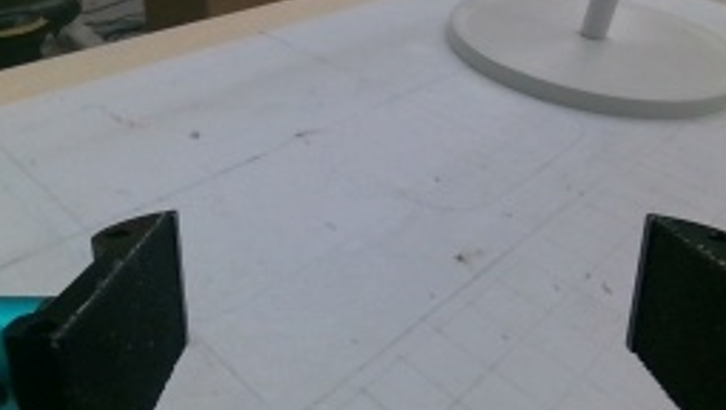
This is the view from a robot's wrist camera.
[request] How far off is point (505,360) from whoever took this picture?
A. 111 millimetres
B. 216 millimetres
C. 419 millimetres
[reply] B. 216 millimetres
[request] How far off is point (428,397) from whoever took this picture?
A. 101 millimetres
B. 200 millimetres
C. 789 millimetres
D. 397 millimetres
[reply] B. 200 millimetres
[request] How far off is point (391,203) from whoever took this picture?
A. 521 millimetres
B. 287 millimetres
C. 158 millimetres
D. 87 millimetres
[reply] B. 287 millimetres
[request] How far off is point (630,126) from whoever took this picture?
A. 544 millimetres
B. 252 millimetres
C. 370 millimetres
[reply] C. 370 millimetres
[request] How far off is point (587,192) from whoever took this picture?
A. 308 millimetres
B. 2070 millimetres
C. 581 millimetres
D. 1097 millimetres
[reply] A. 308 millimetres
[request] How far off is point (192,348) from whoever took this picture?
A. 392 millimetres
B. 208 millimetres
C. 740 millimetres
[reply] B. 208 millimetres
